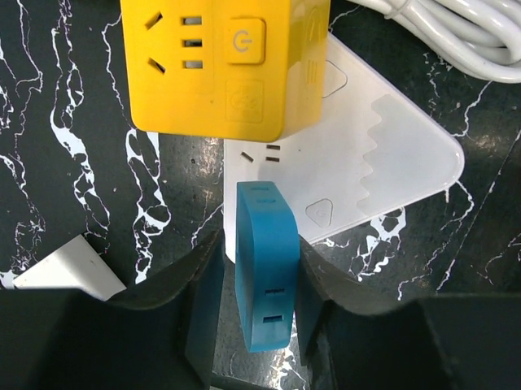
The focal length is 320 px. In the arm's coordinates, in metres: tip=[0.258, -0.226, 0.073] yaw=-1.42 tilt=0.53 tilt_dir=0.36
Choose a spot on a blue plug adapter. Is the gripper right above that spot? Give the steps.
Blue plug adapter: at (269, 244)
Going straight down, the gripper lands at: (257, 239)
Error right in the image ≈ 0.009 m
Error up in the image ≈ 0.017 m
Image right, in the arm's axes = (cos(yaw), sin(yaw)) = (cos(-1.42), sin(-1.42)) = (0.150, -0.989)
Image up, in the arm's axes = (-sin(yaw), cos(yaw)) = (0.989, 0.150)
Move = error right * image right + error up * image up = 0.009 * (0.150, -0.989) + 0.017 * (0.989, 0.150) = (0.018, -0.006) m
Target = tip + move = (0.258, -0.226) + (0.018, -0.006) = (0.276, -0.232) m
Distance to move = sqrt(0.018^2 + (-0.006)^2) = 0.019 m
Lined up (within 0.02 m)? 0.019 < 0.02, so yes
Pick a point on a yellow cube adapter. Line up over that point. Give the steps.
Yellow cube adapter: at (220, 68)
Going straight down, the gripper lands at: (257, 239)
Error right in the image ≈ -0.008 m
Error up in the image ≈ 0.073 m
Image right, in the arm's axes = (cos(yaw), sin(yaw)) = (cos(-1.42), sin(-1.42)) = (0.150, -0.989)
Image up, in the arm's axes = (-sin(yaw), cos(yaw)) = (0.989, 0.150)
Move = error right * image right + error up * image up = -0.008 * (0.150, -0.989) + 0.073 * (0.989, 0.150) = (0.071, 0.019) m
Target = tip + move = (0.258, -0.226) + (0.071, 0.019) = (0.329, -0.207) m
Distance to move = sqrt(0.071^2 + 0.019^2) = 0.073 m
Lined up before the move (within 0.02 m)? 0.073 >= 0.02, so no
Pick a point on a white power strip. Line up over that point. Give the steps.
White power strip: at (375, 156)
Going straight down, the gripper lands at: (257, 239)
Error right in the image ≈ 0.052 m
Error up in the image ≈ 0.039 m
Image right, in the arm's axes = (cos(yaw), sin(yaw)) = (cos(-1.42), sin(-1.42)) = (0.150, -0.989)
Image up, in the arm's axes = (-sin(yaw), cos(yaw)) = (0.989, 0.150)
Move = error right * image right + error up * image up = 0.052 * (0.150, -0.989) + 0.039 * (0.989, 0.150) = (0.046, -0.046) m
Target = tip + move = (0.258, -0.226) + (0.046, -0.046) = (0.304, -0.272) m
Distance to move = sqrt(0.046^2 + (-0.046)^2) = 0.065 m
Lined up before the move (within 0.02 m)? 0.065 >= 0.02, so no
